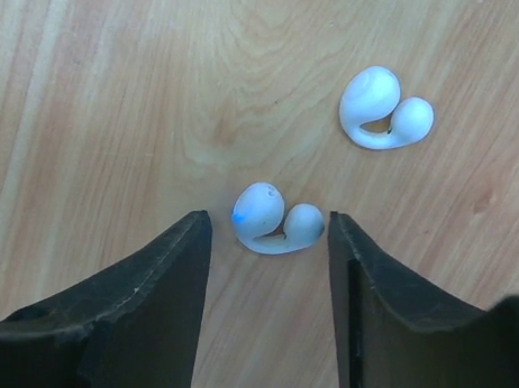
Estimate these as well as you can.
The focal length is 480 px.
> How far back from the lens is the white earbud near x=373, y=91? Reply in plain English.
I'd say 13.3 cm.
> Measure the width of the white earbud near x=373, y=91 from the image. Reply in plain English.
2.7 cm or so.
